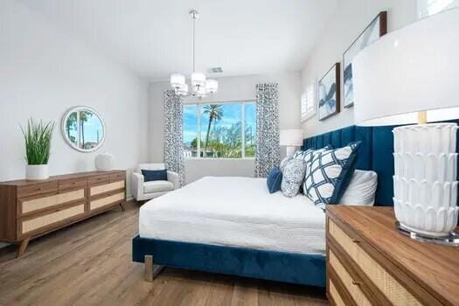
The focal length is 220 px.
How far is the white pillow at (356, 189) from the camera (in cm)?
150.3
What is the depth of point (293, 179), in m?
1.940
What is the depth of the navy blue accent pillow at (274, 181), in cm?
217.6
